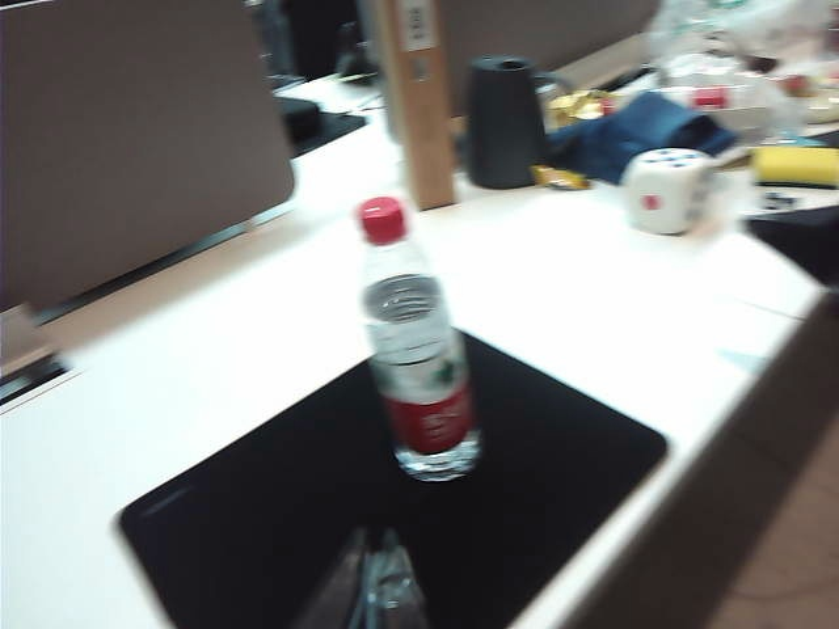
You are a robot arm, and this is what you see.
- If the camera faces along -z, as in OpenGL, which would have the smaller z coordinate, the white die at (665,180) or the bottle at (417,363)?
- The white die
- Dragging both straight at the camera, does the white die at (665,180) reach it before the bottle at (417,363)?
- No
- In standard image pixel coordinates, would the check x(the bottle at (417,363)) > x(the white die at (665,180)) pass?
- No
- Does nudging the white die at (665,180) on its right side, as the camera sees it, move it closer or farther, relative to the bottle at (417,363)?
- Closer
